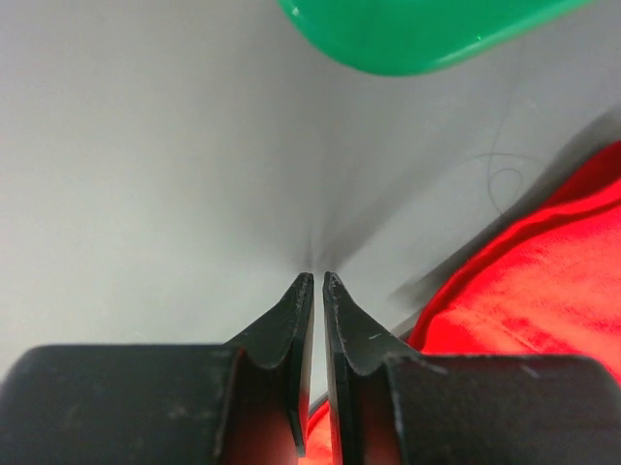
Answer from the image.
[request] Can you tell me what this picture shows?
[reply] A dark two-fingered gripper is over a pale grey surface, with a bright red cloth at the lower right and part of a smooth green object at the top.
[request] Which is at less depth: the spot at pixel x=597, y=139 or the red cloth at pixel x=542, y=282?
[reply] the spot at pixel x=597, y=139
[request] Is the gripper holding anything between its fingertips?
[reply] Nothing at its fingertips
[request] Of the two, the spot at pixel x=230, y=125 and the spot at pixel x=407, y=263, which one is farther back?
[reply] the spot at pixel x=407, y=263
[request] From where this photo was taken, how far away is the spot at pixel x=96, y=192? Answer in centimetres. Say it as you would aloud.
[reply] fifteen centimetres
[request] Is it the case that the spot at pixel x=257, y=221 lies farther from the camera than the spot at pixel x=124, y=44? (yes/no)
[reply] yes
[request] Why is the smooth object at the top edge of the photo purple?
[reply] It isn't purple; the smooth object at the top is green.
